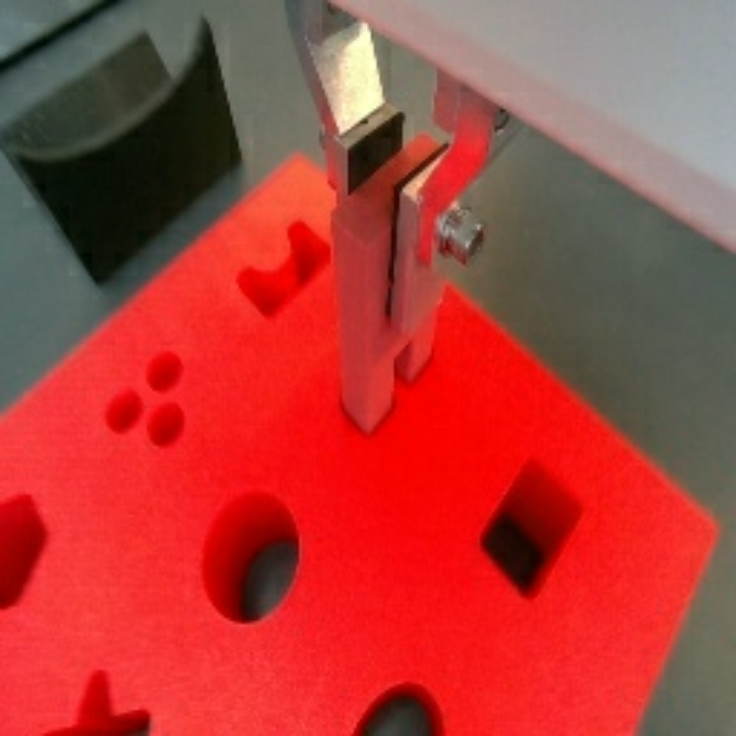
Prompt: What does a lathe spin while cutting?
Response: A lathe spins the workpiece against a cutting tool.

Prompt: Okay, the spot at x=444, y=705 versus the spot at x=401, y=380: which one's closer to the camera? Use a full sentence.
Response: Between the spot at x=444, y=705 and the spot at x=401, y=380, the one that comes first in depth is the spot at x=444, y=705.

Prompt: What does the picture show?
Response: A metal gripper holds a notched reddish piece over a bright red board with holes of various shapes.

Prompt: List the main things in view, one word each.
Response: Gripper, peg, board

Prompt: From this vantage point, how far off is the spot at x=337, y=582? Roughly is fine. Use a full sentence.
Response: The spot at x=337, y=582 has a depth from the camera of 6 in.

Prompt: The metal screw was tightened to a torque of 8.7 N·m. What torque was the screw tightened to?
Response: 8.7 N·m

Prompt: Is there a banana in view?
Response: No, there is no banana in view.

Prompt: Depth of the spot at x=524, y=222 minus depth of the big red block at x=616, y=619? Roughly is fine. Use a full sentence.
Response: The depth offset of the spot at x=524, y=222 relative to the big red block at x=616, y=619 is 5 in.

